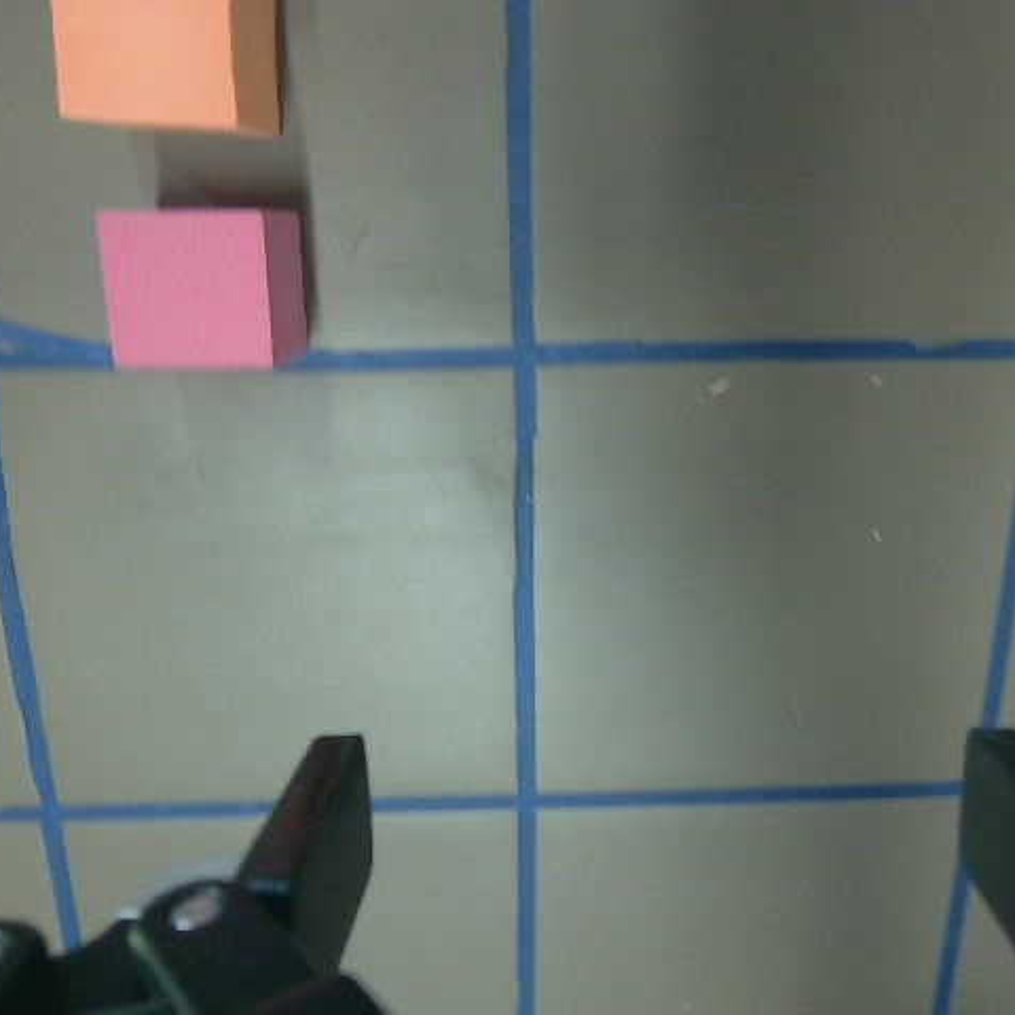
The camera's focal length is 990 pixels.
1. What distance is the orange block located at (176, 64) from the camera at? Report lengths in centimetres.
34.4
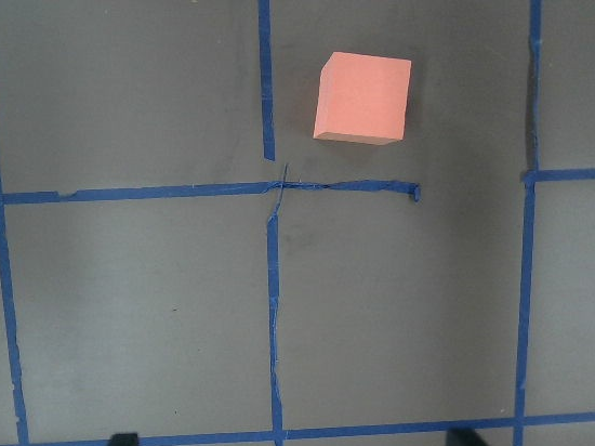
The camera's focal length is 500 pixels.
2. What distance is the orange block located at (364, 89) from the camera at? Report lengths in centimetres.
38.1
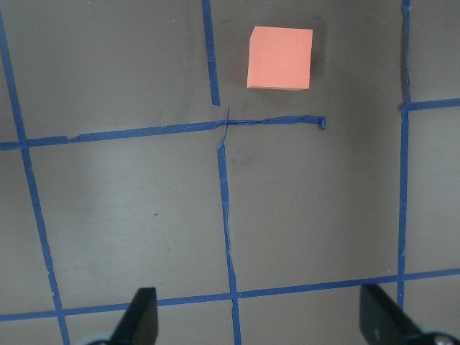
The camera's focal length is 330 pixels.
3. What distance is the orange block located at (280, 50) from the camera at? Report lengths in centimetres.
34.3
